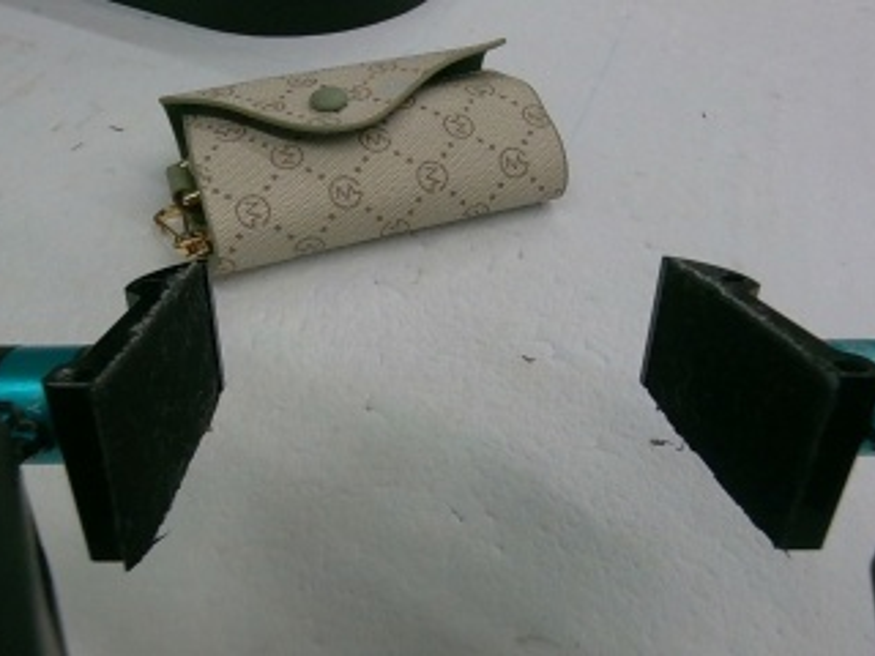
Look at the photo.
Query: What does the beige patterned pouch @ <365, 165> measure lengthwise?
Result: Maybe 10.7 centimetres.
